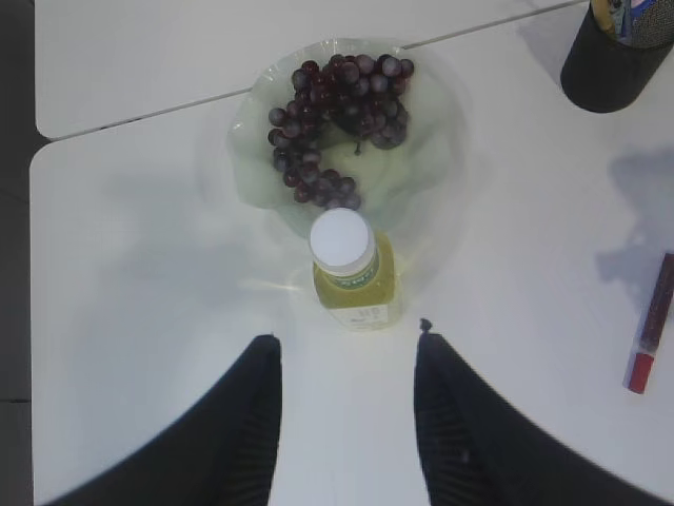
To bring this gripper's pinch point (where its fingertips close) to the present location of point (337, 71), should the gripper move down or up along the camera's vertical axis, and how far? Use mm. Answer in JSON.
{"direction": "up", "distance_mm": 185}

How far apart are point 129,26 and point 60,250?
0.30m

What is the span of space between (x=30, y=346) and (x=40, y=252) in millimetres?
103

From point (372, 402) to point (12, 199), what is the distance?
0.68 m

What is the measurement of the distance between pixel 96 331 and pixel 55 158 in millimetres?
222

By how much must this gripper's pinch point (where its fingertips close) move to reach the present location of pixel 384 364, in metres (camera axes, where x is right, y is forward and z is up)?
(0.042, 0.372, -0.090)

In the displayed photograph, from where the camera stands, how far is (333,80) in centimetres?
49.2

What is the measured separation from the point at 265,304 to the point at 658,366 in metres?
0.36

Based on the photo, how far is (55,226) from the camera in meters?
0.59

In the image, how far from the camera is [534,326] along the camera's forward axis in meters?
0.48

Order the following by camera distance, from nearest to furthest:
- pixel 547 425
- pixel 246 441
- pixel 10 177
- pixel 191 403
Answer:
1. pixel 246 441
2. pixel 547 425
3. pixel 191 403
4. pixel 10 177

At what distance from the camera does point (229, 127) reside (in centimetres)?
60.0

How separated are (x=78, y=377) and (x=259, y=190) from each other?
26.9cm

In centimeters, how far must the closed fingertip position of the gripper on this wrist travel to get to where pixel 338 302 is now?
25.9

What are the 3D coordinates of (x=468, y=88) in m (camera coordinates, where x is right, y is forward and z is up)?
(0.142, 0.569, 0.162)

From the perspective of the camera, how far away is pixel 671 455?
17.15 inches

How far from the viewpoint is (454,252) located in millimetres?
515

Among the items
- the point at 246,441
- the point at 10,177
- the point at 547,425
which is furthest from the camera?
the point at 10,177

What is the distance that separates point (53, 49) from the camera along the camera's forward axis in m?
0.67

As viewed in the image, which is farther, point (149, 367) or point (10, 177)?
point (10, 177)

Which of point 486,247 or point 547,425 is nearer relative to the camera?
point 547,425

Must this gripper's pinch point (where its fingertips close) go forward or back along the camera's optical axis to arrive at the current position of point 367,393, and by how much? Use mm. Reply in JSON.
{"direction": "forward", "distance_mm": 366}

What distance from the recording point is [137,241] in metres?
0.57

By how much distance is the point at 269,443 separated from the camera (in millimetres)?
105

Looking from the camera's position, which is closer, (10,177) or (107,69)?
(107,69)

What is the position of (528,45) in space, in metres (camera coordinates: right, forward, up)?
(0.209, 0.574, 0.209)

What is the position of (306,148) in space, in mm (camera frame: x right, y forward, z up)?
(-32, 537, 91)
